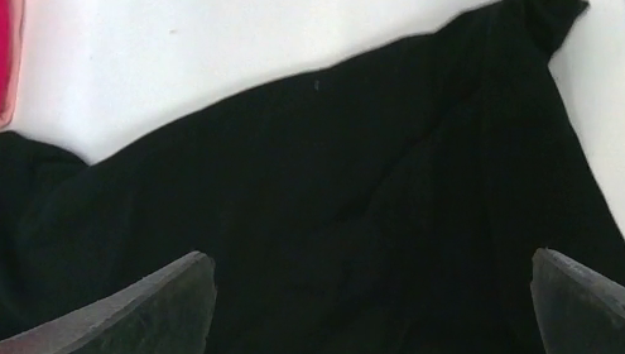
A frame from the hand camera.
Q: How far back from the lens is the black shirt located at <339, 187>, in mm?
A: 382
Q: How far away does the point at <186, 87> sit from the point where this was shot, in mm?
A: 485
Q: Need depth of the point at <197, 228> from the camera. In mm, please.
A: 442
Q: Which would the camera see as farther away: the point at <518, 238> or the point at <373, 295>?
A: point at <373, 295>
